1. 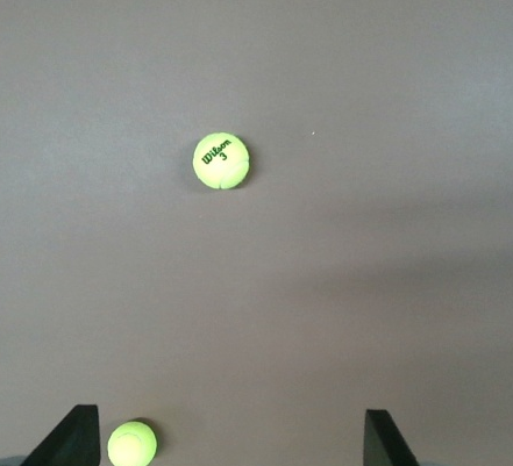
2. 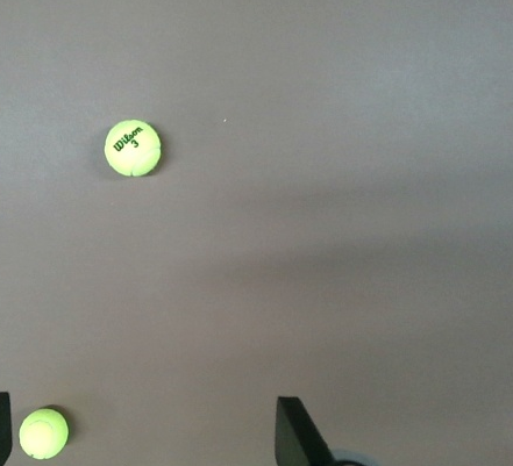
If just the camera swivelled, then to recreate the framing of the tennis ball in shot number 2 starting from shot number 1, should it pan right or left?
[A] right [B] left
A
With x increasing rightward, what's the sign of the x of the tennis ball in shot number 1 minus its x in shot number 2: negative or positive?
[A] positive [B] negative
A
